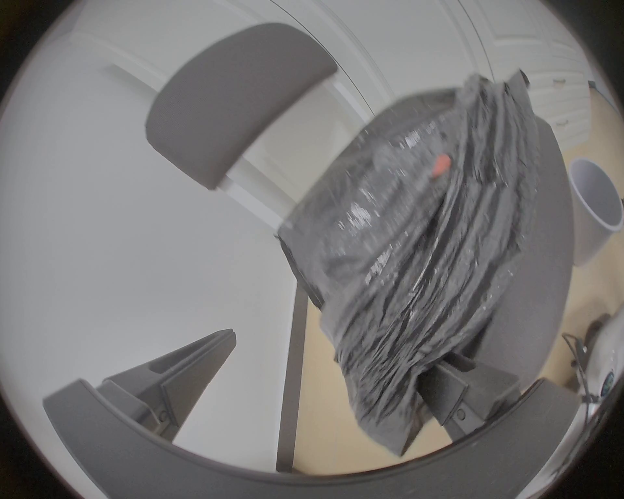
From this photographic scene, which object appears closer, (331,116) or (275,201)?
(331,116)

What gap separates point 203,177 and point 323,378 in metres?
0.746

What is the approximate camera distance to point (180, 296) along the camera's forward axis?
1.364ft

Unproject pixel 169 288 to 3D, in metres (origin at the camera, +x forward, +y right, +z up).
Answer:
(0.396, -0.409, -0.112)

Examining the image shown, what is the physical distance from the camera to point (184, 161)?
203 mm

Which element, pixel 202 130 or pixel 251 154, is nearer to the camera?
pixel 202 130

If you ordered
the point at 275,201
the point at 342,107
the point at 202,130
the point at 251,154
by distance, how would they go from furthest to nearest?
the point at 275,201, the point at 251,154, the point at 342,107, the point at 202,130

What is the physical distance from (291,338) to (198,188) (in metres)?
0.723

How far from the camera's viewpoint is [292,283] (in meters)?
0.799

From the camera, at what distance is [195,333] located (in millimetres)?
415

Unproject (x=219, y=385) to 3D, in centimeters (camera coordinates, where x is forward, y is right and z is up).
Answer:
(39.0, -27.8, -41.6)

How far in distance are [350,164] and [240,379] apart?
674 millimetres

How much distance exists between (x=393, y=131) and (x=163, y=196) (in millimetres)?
661

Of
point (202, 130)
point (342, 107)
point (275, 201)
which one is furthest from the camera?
point (275, 201)

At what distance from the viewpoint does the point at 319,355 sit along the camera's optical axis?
0.638 meters

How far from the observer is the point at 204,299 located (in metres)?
0.473

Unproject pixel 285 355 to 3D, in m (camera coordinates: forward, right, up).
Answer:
(0.625, -0.103, -0.435)

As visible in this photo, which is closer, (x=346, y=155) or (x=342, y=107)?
(x=346, y=155)

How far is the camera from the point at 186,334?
39.3 cm

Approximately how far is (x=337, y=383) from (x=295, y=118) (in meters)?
0.886

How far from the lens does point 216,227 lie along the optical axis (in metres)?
0.583

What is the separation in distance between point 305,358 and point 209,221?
69.5 centimetres

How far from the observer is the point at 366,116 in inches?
13.04
